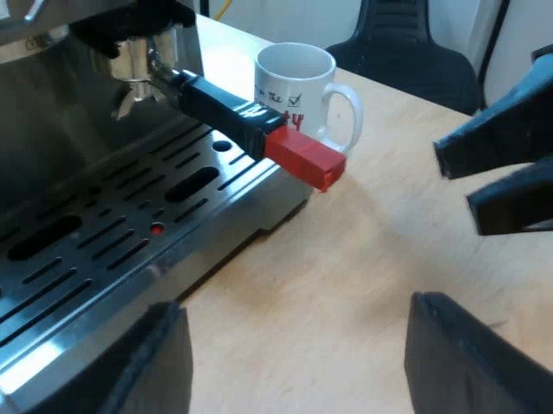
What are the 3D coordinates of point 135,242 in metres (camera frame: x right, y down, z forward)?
(-0.106, 0.016, 0.374)

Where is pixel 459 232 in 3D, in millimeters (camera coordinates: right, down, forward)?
(163, 12, 489)

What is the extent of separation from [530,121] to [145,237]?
258 mm

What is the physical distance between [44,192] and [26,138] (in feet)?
0.159

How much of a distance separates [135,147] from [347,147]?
212mm

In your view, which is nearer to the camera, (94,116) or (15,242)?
(15,242)

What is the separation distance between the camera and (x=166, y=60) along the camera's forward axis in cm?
35.5

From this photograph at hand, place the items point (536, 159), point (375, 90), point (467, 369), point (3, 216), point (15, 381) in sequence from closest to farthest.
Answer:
1. point (467, 369)
2. point (536, 159)
3. point (15, 381)
4. point (3, 216)
5. point (375, 90)

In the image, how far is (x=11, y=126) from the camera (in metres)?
0.360

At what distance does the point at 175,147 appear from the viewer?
464 mm

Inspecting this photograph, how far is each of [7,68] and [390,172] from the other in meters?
0.363

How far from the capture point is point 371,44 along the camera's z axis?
1132 mm

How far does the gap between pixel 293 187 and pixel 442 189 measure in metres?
0.170

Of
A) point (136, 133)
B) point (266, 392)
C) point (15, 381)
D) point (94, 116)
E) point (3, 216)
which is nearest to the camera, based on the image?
point (15, 381)

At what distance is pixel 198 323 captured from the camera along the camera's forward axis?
39.4cm

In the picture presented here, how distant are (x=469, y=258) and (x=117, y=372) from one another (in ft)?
1.393

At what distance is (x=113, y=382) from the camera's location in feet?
0.271

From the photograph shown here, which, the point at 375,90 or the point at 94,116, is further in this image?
the point at 375,90

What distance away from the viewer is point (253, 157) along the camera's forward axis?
0.319 meters

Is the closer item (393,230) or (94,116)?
(94,116)

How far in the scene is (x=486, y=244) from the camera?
0.480 meters

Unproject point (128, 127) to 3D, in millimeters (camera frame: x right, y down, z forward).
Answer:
(-132, -79, 448)

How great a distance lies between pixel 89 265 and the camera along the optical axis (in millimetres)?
355
